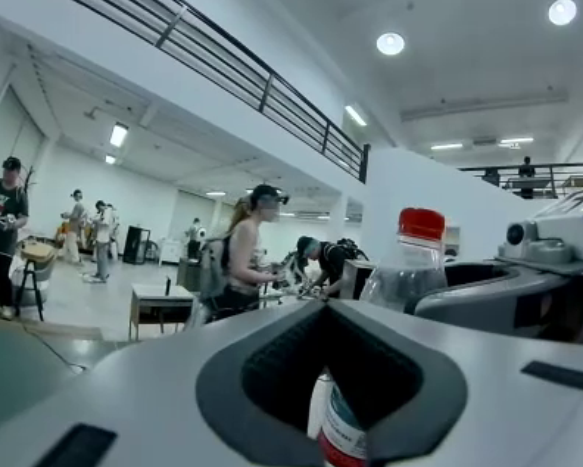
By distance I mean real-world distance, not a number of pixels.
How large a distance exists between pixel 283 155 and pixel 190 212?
3.839 meters

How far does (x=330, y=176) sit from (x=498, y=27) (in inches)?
175.76

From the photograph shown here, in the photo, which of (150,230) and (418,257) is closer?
(418,257)

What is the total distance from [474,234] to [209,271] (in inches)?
158.29

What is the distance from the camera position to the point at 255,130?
8.553 feet

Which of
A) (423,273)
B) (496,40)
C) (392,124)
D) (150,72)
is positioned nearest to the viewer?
(423,273)

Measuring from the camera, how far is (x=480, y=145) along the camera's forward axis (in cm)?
513.9

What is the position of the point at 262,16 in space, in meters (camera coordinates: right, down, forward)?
(-0.591, -3.387, 2.548)

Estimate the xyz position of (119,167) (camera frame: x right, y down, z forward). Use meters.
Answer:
(-4.586, -1.547, 5.071)

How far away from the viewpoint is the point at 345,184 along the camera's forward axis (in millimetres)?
4179

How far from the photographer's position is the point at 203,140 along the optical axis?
3234 mm

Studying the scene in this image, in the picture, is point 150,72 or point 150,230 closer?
point 150,72

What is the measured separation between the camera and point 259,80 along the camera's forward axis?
8.949ft

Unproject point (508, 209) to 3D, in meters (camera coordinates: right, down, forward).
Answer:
(3.730, -0.249, 2.790)

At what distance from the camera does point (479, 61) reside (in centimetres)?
279.1

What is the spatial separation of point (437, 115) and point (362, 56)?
289.8 centimetres

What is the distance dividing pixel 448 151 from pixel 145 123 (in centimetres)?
835.4

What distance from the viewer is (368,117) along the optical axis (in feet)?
16.634

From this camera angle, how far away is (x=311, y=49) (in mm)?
3254

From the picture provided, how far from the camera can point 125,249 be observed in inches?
215.40

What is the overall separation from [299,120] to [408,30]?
3.006 metres

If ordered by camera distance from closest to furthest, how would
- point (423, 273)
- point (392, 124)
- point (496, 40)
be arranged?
point (423, 273), point (496, 40), point (392, 124)
